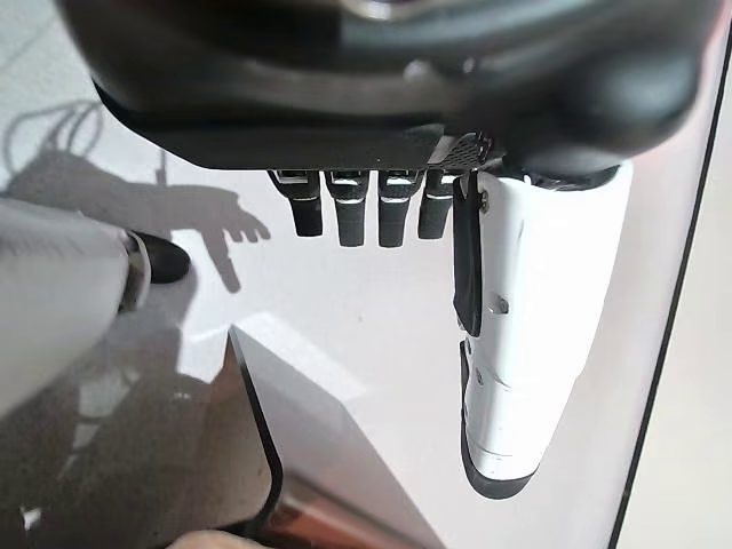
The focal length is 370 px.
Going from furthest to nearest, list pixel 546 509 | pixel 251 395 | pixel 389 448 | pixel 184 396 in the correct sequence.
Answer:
pixel 546 509 > pixel 389 448 > pixel 184 396 > pixel 251 395

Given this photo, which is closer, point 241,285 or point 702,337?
point 241,285

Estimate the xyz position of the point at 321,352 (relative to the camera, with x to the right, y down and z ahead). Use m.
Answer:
(-0.098, 0.156, 0.677)

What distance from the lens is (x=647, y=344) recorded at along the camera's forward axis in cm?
139.2

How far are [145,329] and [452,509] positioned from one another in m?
0.81

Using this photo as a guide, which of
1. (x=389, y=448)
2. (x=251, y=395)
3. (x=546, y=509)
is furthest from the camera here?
(x=546, y=509)

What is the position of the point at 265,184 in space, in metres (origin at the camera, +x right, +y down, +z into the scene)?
(-0.178, -0.135, 0.600)

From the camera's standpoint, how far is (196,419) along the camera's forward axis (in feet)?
1.78

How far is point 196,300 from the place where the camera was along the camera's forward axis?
54.3cm

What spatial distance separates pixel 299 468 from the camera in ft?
0.93

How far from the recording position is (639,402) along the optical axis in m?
1.44

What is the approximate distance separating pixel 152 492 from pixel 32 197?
409mm

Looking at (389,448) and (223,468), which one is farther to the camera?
(389,448)

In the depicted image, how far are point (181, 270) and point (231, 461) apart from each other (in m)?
0.31

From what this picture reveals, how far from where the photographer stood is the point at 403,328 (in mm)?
795

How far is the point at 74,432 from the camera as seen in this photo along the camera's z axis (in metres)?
0.45

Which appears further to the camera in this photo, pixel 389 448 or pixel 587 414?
pixel 587 414

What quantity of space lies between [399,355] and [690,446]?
1220 millimetres

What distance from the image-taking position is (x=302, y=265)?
64.7 cm

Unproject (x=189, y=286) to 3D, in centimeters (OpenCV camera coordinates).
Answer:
(-27.0, 2.7, 53.7)

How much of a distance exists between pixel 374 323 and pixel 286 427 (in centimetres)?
41.2

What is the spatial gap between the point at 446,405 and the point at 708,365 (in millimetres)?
1134

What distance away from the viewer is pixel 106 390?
18.73 inches
